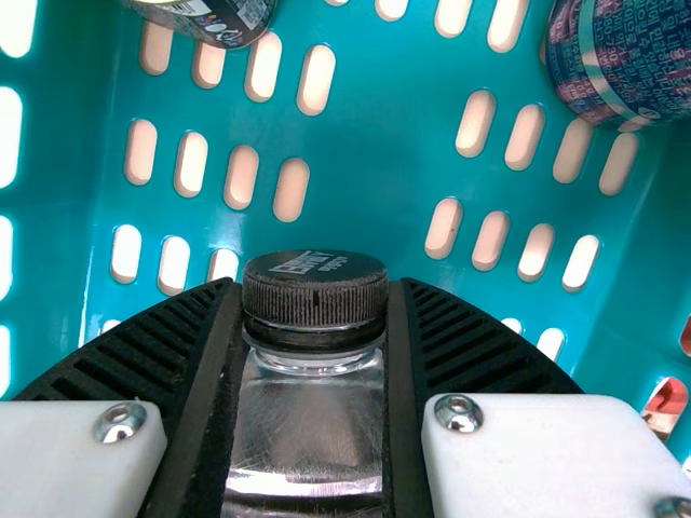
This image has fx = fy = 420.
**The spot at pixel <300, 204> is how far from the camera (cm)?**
14.8 cm

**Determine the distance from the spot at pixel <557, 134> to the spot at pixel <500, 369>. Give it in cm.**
9.6 cm

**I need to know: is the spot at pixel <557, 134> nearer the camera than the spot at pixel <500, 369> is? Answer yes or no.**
no

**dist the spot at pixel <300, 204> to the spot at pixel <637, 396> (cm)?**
12.9 cm

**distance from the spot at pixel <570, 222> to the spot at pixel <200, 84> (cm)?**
13.7 cm

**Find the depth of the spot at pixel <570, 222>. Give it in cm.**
15.0 cm

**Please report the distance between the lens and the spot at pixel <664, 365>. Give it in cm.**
13.0 cm

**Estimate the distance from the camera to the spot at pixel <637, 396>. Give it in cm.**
13.6 cm

